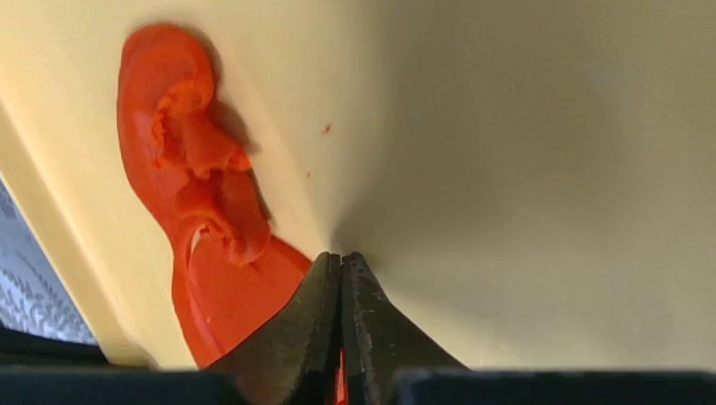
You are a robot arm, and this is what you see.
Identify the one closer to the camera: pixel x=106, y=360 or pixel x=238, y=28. Pixel x=238, y=28
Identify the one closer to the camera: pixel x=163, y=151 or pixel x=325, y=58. Pixel x=325, y=58
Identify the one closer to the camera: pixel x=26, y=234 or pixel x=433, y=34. Pixel x=433, y=34
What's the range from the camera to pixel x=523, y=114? About 4.3 inches
